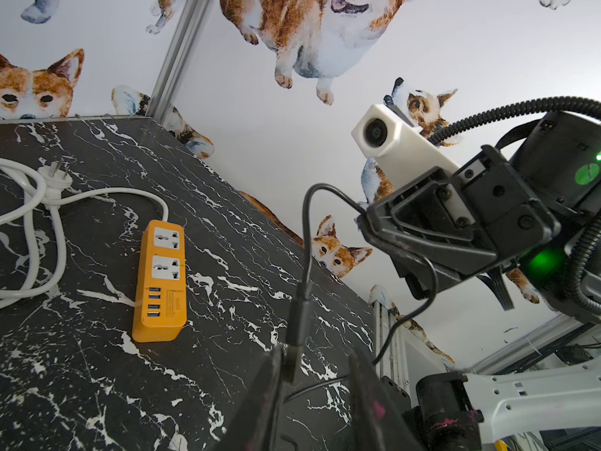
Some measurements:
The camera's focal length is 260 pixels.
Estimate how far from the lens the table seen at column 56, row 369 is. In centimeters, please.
24.3 centimeters
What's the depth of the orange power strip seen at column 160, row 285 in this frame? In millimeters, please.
326 millimeters
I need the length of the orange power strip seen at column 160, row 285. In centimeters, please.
15.9 centimeters
